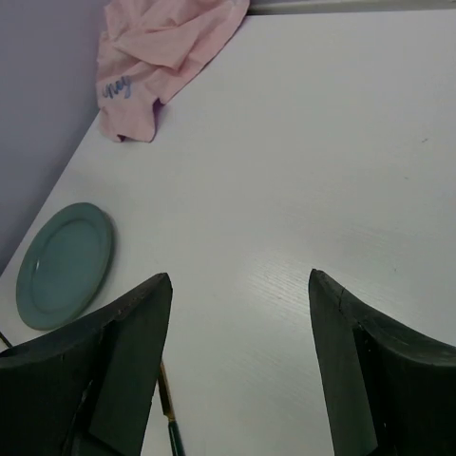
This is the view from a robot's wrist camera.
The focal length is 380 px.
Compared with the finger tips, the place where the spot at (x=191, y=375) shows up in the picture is lower.
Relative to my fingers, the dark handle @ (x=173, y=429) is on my left.
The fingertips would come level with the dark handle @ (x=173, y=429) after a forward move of 2.0 cm.
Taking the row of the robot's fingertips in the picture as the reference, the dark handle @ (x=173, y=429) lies below it.
